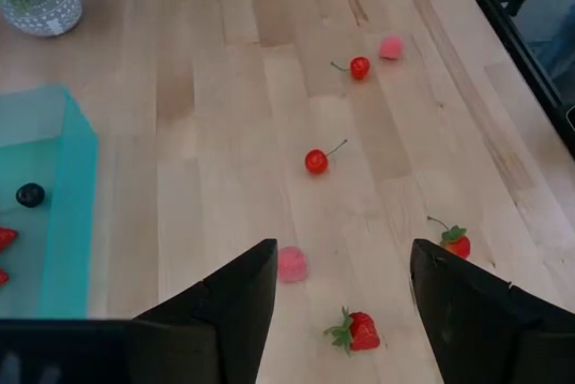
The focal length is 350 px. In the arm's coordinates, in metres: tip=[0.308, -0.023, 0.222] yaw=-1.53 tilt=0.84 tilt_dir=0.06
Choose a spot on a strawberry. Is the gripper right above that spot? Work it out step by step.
Strawberry: at (357, 330)
Spot straight below the gripper: (331, 337)
Offset right in the picture ~ 0.021 m
Offset up in the picture ~ 0.003 m
Picture right, in the arm's axes = (cos(yaw), sin(yaw)) = (cos(-1.53), sin(-1.53)) = (0.041, -0.999)
Picture up, in the arm's axes = (-sin(yaw), cos(yaw)) = (0.999, 0.041)
Move = offset right * picture right + offset up * picture up = 0.021 * (0.041, -0.999) + 0.003 * (0.999, 0.041) = (0.004, -0.021) m
New position = tip + move = (0.308, -0.023) + (0.004, -0.021) = (0.312, -0.044) m
Length of the move = sqrt(0.004**2 + (-0.021)**2) = 0.021 m
Lined up (within 0.02 m)? 0.021 >= 0.02, so no
